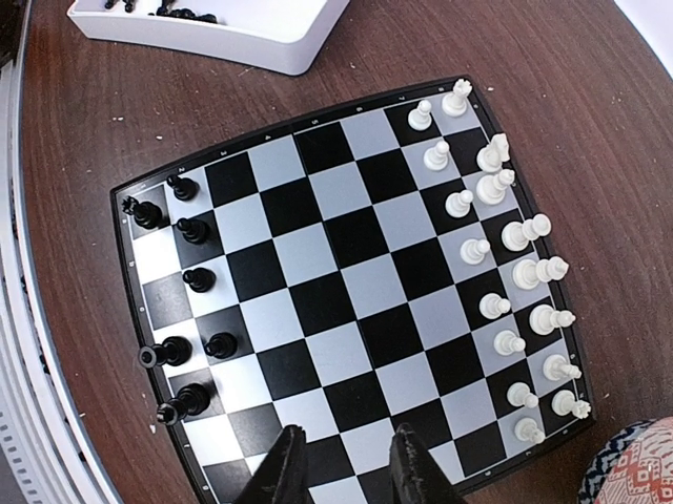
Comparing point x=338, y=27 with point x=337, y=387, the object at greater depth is point x=338, y=27.
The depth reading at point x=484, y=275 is 8.3 inches.
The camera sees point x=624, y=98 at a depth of 10.2 inches.
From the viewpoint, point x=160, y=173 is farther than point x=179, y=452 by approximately 1.2 inches.
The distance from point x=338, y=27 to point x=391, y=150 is 5.3 inches.
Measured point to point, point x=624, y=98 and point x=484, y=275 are 10.3 inches apart.
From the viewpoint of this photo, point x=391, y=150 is 8.9 inches away.
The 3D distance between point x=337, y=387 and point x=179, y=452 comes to 4.6 inches.
